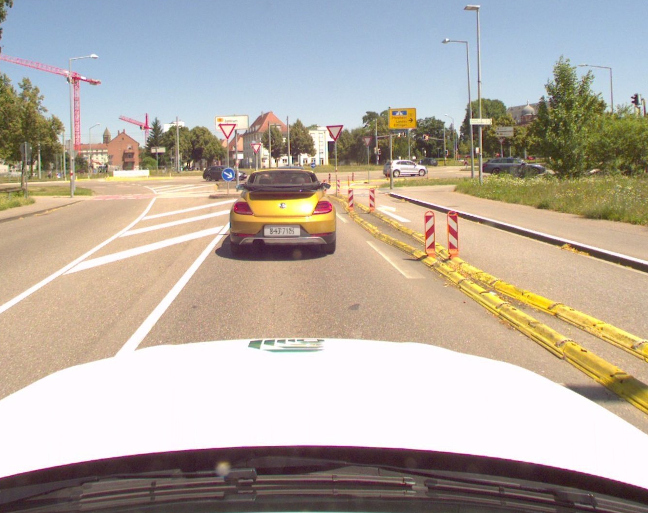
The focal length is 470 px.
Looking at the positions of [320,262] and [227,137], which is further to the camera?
[227,137]

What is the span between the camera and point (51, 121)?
34.5m

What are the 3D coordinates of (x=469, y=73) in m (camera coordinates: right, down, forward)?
(10.03, -12.50, 31.81)

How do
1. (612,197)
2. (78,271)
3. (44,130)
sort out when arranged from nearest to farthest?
(78,271) < (612,197) < (44,130)

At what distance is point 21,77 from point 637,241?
1563 inches

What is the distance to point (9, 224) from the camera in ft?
46.4

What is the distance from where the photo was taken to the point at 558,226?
1030cm

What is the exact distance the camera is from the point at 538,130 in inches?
969

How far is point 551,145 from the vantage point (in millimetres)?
24298

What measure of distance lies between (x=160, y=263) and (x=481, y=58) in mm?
18572

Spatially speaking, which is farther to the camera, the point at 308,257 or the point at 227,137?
the point at 227,137

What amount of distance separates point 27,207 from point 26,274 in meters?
15.0

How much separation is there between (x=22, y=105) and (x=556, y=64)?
3698 centimetres

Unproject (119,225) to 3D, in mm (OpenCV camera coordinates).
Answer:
(-5623, -810, 12398)

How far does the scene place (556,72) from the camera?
946 inches

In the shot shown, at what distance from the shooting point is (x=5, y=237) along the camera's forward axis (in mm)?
10993

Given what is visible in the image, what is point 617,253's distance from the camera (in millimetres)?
7672

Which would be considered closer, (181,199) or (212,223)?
(212,223)

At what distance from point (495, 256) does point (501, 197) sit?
9.17 meters

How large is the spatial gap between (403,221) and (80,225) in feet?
29.7

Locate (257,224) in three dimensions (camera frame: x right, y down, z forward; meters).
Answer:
(-1.06, -0.50, 7.23)

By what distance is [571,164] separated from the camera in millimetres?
24143

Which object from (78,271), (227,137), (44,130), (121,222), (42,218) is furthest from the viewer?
(44,130)
